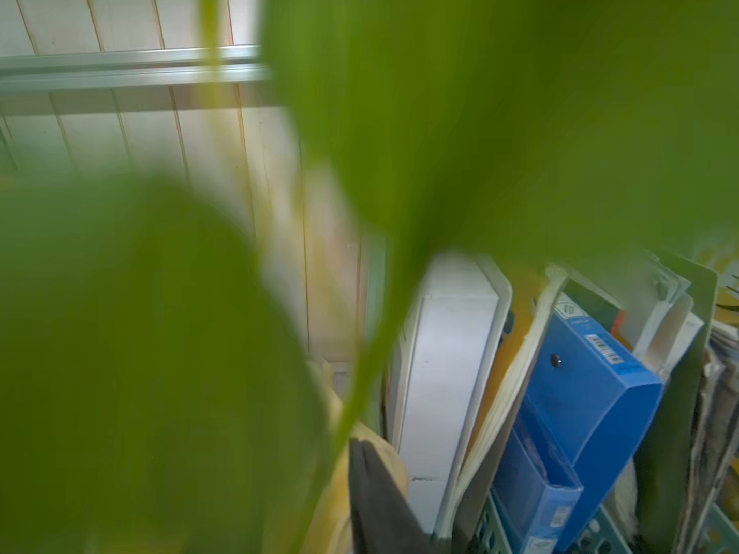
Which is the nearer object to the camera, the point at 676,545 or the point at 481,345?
the point at 481,345

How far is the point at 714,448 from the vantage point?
25.3 centimetres

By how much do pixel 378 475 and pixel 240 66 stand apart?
0.407 meters

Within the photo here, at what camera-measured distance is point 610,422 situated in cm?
24.4

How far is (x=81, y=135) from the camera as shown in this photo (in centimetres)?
36.4

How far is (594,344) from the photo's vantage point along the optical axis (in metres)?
0.241

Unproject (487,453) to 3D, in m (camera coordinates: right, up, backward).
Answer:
(0.081, -0.118, -0.274)

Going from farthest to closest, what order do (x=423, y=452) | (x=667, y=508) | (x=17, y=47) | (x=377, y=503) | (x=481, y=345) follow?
(x=17, y=47) → (x=667, y=508) → (x=423, y=452) → (x=481, y=345) → (x=377, y=503)

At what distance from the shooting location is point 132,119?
36.3 centimetres

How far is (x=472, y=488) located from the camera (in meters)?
0.289

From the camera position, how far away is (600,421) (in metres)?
0.244

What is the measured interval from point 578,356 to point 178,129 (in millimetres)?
433

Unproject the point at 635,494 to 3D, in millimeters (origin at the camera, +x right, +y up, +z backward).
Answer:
(195, -152, -308)

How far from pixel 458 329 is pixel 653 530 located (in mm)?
229

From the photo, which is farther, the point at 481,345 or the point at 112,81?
the point at 112,81

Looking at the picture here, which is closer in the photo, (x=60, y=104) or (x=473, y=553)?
(x=473, y=553)

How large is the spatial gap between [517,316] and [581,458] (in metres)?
0.113

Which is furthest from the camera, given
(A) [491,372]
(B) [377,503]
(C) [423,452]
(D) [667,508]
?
(D) [667,508]

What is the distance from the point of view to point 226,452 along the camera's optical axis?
116mm

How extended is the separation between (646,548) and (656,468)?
0.066 metres

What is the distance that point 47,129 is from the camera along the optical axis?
0.357 m

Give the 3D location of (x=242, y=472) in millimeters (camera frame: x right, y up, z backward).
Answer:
(-43, -61, -113)

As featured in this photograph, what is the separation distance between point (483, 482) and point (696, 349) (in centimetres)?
15.5
